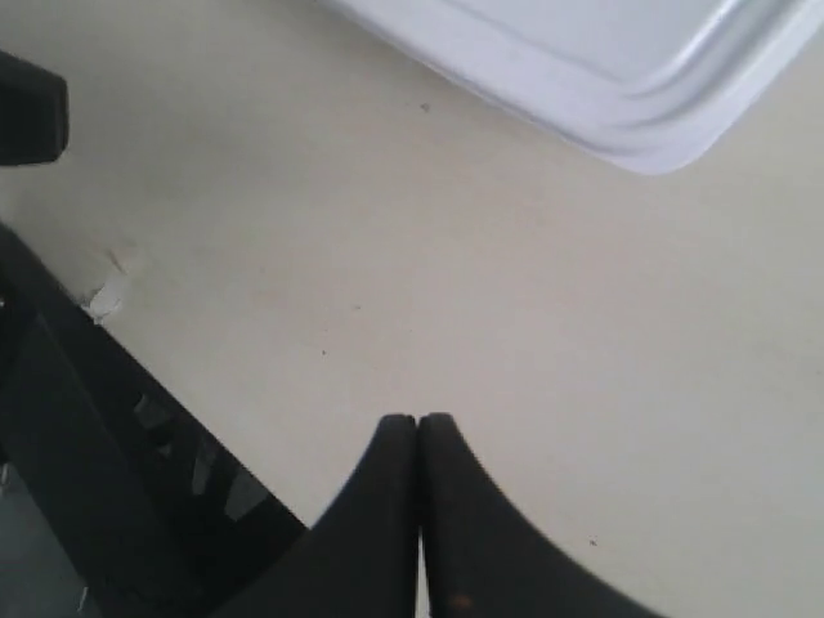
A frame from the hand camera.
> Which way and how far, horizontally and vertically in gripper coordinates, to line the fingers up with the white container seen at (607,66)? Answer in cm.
4.9cm to the right / 6.9cm up
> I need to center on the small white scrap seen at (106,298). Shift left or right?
left
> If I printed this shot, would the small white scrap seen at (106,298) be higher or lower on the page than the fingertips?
higher
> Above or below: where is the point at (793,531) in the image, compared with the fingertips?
below
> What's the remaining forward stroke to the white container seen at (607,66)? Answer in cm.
6.8cm
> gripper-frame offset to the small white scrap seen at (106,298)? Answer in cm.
18.3cm to the left / 6.9cm down / 26.1cm forward
